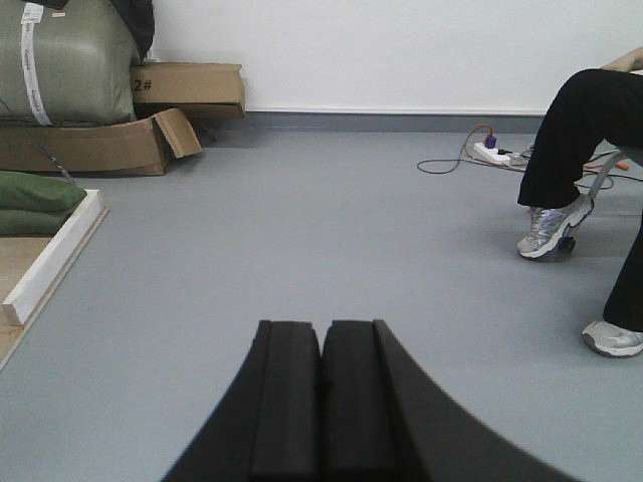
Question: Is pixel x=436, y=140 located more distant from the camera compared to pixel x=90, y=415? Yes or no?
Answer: Yes

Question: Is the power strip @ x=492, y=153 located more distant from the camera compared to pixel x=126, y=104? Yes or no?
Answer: Yes

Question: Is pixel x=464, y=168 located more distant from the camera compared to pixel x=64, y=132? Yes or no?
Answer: Yes

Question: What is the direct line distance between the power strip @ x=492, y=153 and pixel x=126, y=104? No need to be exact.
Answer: Straight line: 1.7 m.

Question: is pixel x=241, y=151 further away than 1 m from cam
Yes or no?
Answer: Yes

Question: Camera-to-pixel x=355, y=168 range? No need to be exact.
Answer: Maybe 2.4 m.

